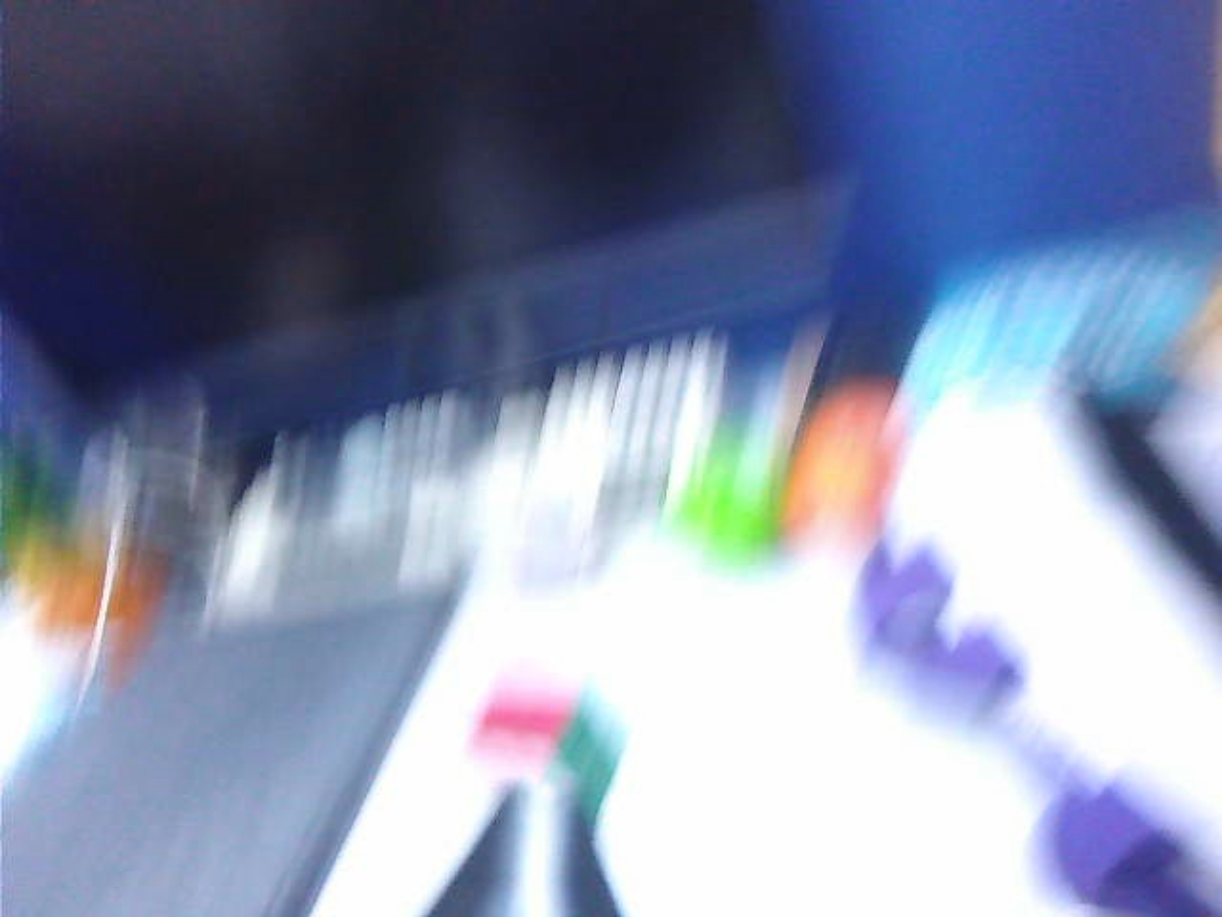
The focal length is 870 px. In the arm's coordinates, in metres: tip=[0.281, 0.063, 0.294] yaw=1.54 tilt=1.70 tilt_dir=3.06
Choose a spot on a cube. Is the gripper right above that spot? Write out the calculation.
Cube: pixel (550, 736)
Spot straight below the gripper: below the picture
Gap right in the picture ~ -0.100 m
Gap up in the picture ~ 0.247 m
Picture right, in the arm's axes = (cos(yaw), sin(yaw)) = (cos(1.54), sin(1.54)) = (0.031, 1.000)
Picture up, in the arm's axes = (-sin(yaw), cos(yaw)) = (-1.000, 0.031)
Move = gap right * picture right + gap up * picture up = -0.100 * (0.031, 1.000) + 0.247 * (-1.000, 0.031) = (-0.250, -0.092) m
Goal = tip + move = (0.281, 0.063) + (-0.250, -0.092) = (0.031, -0.029) m
Distance to move = sqrt((-0.250)**2 + (-0.092)**2) = 0.266 m
Lined up (within 0.02 m)? 0.266 >= 0.02, so no
